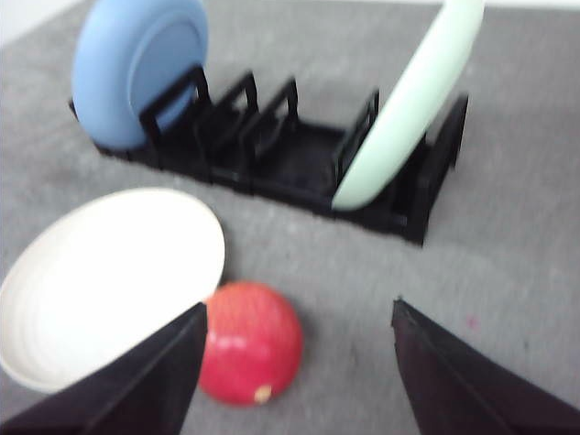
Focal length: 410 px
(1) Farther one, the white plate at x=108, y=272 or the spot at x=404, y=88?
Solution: The white plate at x=108, y=272
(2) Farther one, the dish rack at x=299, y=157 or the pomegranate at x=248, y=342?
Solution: The dish rack
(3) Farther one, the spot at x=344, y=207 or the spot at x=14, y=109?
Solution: The spot at x=14, y=109
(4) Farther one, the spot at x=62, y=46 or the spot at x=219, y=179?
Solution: The spot at x=62, y=46
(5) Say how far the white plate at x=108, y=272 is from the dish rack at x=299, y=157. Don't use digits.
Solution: Nine inches
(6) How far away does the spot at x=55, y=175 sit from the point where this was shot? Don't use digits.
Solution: Twenty inches
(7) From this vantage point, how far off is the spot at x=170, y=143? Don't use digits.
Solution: Nineteen inches
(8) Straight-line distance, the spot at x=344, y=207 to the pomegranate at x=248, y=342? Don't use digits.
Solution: Five inches
